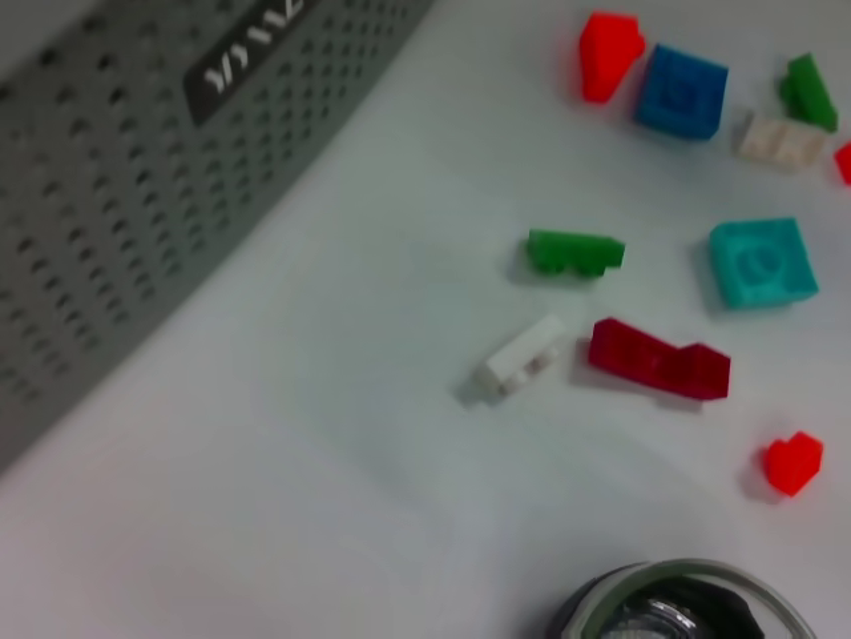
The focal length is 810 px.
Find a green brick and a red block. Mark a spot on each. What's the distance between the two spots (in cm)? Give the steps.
Green brick: pixel (553, 252), depth ≈ 28.9 cm
Red block: pixel (693, 372), depth ≈ 28.3 cm
Difference in the image plane ≈ 6.3 cm
Depth difference = 28.9 − 28.3 = 0.6 cm
Distance = √(difference in the image plane² + depth difference²) = √(6.3² + 0.6²) = 6.3 cm
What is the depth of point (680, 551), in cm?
27.1
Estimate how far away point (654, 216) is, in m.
0.318
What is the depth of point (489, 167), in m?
0.314
